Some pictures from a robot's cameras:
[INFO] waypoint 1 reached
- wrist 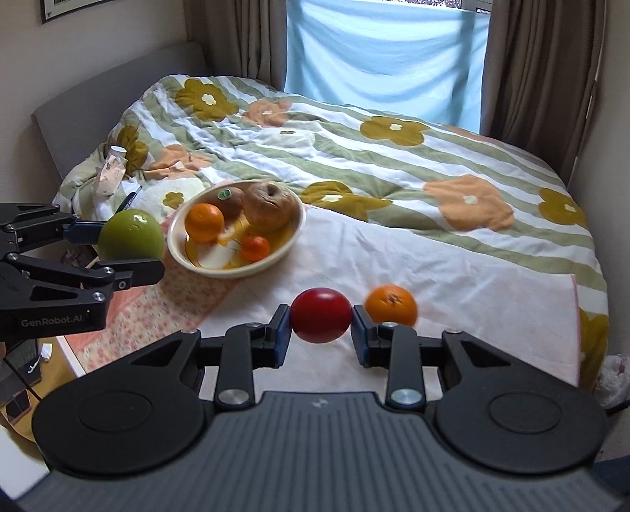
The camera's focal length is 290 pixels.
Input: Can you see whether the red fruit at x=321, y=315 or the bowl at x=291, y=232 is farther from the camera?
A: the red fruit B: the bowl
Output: B
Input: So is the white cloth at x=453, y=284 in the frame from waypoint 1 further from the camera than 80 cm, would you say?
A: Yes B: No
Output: B
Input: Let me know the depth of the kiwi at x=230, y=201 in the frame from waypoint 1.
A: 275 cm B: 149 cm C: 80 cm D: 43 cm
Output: D
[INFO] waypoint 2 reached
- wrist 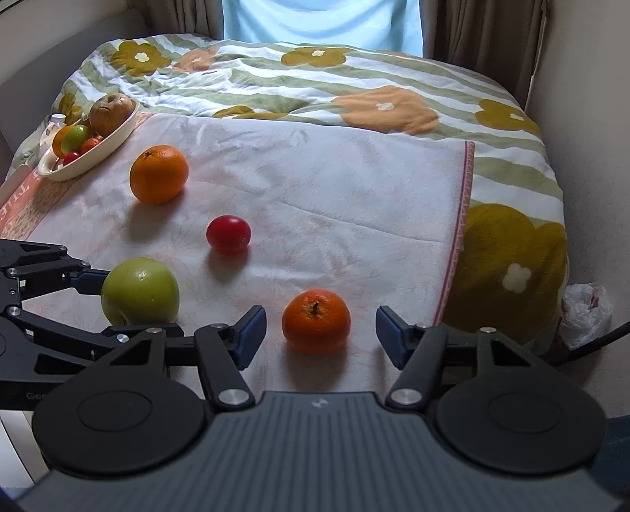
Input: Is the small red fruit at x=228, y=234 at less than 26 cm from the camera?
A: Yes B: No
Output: A
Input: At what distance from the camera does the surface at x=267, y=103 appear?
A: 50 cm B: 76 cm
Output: B
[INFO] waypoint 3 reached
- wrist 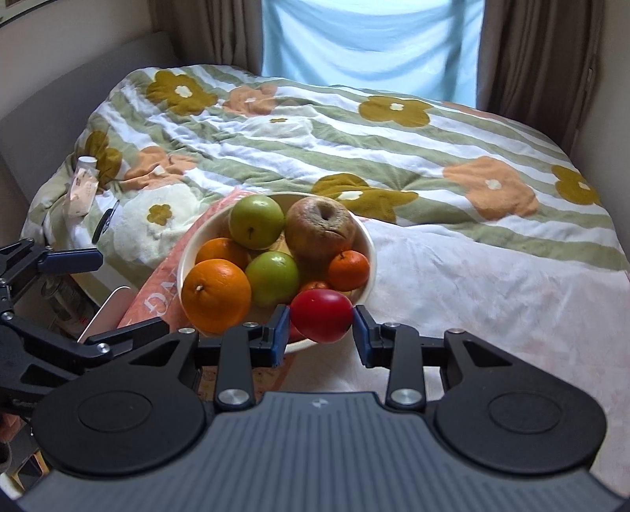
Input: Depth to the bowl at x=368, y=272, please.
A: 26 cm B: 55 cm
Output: A
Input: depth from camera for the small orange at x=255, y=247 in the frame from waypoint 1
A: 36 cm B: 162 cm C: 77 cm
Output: A
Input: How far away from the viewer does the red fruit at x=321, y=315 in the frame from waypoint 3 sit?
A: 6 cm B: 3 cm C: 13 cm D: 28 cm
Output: C
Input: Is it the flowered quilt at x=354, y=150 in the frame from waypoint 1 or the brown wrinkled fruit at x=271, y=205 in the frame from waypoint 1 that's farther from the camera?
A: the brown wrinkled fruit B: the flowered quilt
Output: B
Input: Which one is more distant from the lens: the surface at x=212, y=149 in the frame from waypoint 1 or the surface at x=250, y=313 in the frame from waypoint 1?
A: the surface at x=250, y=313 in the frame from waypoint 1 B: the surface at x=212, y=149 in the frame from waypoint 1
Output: B
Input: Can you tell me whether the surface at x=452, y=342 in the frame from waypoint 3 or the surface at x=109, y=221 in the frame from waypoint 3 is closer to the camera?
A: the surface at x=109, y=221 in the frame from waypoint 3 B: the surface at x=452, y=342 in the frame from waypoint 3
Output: B
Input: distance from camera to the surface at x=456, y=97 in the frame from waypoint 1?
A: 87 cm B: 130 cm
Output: B
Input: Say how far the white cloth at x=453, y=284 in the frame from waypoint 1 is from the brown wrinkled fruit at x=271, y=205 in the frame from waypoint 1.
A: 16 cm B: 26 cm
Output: B
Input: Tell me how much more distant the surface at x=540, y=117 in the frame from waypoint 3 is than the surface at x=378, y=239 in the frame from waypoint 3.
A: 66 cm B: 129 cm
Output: A
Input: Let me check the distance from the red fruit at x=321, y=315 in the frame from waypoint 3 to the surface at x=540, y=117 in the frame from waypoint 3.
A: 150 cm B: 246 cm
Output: A
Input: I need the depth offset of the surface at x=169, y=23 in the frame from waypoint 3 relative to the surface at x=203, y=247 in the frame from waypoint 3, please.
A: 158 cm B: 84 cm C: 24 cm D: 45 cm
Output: B
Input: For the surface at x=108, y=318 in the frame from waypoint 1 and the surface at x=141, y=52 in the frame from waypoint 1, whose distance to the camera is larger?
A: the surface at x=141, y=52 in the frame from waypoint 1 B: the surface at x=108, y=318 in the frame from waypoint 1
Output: A
